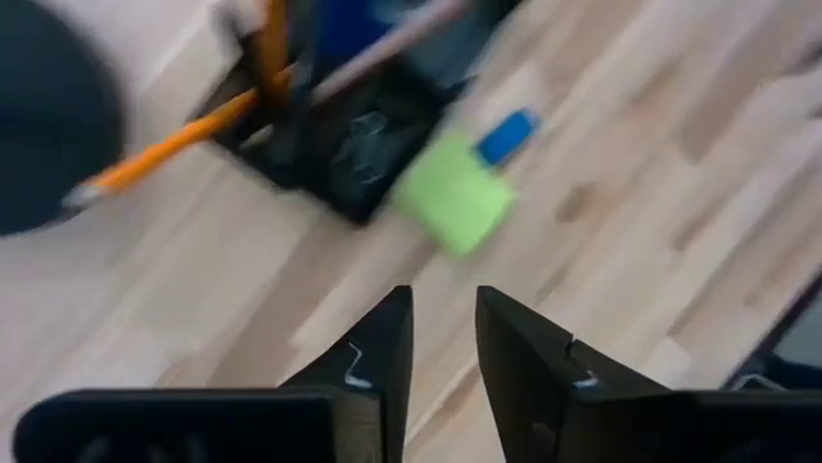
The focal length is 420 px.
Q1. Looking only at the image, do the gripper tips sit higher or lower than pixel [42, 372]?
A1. higher

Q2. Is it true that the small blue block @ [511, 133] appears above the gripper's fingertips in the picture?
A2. yes

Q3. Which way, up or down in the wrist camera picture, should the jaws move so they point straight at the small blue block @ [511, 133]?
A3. up

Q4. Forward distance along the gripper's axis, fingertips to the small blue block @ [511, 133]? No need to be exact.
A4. 219 mm

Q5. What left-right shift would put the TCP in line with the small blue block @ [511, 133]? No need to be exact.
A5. 62 mm to the right

